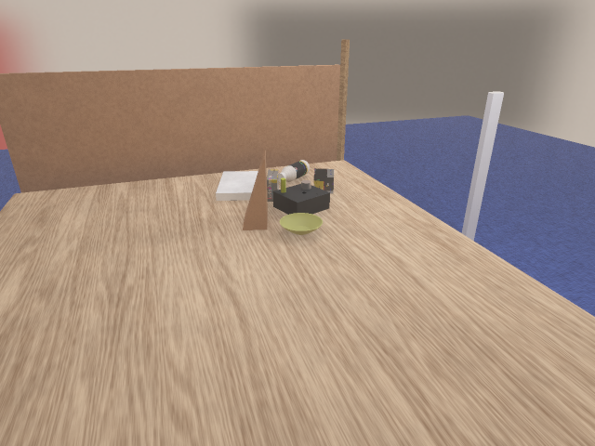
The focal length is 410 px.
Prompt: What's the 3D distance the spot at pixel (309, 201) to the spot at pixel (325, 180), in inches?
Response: 7 inches

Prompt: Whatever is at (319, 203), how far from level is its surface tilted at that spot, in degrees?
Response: 90 deg

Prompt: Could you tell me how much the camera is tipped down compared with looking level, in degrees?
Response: 25 deg

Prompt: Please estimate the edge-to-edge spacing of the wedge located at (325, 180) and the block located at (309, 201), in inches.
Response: 2 inches

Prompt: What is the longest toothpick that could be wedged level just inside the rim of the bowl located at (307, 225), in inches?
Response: 4 inches

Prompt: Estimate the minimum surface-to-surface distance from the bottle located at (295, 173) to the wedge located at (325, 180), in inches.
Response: 3 inches

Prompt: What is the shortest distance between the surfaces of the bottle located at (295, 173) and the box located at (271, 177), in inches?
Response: 2 inches

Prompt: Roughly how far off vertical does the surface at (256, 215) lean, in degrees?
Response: 0 deg

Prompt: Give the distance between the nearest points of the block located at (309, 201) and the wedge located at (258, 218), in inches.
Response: 2 inches

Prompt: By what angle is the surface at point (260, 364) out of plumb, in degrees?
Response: 90 deg

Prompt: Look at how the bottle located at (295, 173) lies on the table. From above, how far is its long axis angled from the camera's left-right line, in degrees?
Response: 56 deg

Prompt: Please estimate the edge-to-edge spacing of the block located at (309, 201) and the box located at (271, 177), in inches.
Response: 1 inch

